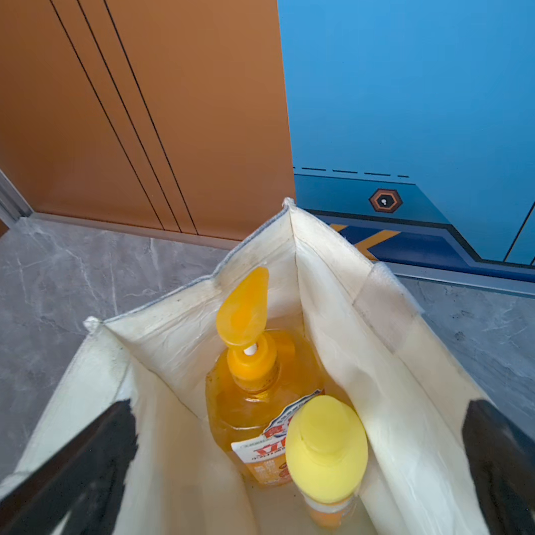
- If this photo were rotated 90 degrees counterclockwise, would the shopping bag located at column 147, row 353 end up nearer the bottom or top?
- Bottom
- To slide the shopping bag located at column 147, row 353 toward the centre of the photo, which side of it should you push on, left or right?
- Left
